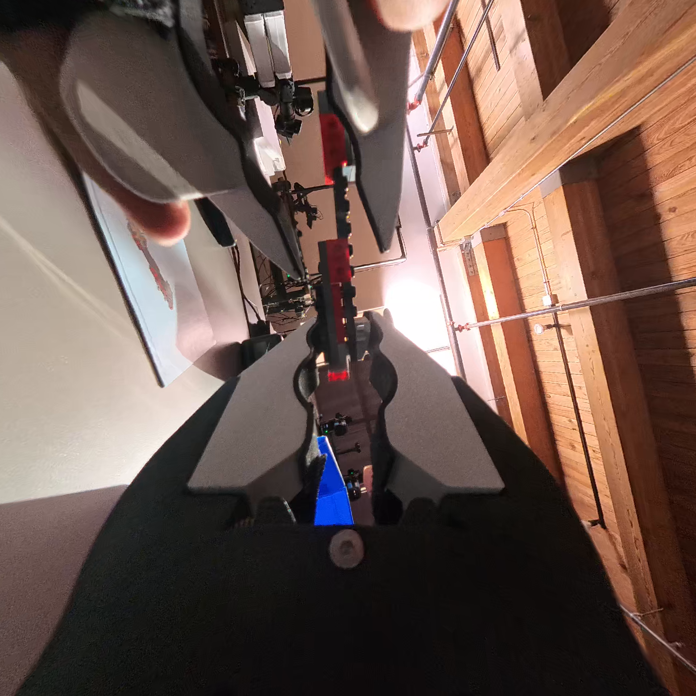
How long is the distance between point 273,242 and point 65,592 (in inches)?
6.19

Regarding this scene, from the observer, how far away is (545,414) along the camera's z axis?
3627mm

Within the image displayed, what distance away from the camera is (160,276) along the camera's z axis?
0.238 meters

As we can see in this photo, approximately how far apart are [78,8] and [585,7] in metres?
3.841

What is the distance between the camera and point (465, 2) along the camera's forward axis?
133.82 inches

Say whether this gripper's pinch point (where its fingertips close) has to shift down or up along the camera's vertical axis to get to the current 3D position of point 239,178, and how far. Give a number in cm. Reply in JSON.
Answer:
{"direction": "up", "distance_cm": 3.7}

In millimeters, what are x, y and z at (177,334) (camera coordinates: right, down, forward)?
(-143, -11, 244)

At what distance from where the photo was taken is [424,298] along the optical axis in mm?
4209

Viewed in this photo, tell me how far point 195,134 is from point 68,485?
146 millimetres

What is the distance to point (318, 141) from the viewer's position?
12.978ft

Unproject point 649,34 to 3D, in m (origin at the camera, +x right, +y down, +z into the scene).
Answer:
(1.436, -1.495, 1.393)

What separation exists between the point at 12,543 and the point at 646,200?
3.268m

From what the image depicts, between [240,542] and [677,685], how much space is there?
4.515 metres

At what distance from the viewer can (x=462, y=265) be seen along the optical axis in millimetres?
4168

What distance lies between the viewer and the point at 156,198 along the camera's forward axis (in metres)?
0.093

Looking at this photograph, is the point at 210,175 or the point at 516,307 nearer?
the point at 210,175

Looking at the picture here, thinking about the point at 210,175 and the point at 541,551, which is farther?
the point at 210,175

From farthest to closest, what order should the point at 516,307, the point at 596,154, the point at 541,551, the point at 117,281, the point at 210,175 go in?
the point at 516,307 → the point at 596,154 → the point at 117,281 → the point at 210,175 → the point at 541,551

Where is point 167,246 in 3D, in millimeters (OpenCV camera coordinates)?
(-161, -91, 261)

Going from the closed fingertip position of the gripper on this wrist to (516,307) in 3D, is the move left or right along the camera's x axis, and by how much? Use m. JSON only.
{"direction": "right", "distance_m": 2.100}

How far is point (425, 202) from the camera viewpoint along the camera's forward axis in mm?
3979

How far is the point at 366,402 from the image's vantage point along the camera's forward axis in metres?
3.858

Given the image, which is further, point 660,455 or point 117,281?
point 660,455

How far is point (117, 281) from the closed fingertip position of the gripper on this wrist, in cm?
14.9

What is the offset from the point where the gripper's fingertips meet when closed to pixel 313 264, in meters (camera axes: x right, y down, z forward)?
(-0.450, -1.085, 3.691)

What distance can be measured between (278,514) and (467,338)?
174.15 inches

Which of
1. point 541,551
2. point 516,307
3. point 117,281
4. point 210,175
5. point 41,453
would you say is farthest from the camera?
point 516,307
